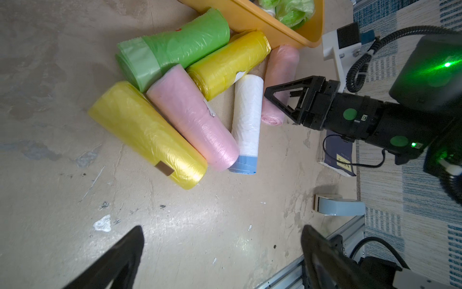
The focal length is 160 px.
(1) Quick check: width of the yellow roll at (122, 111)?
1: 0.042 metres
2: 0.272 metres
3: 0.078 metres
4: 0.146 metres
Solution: 1
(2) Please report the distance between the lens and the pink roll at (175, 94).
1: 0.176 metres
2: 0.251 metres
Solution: 1
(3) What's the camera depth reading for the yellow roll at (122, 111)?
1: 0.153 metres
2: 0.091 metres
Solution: 1
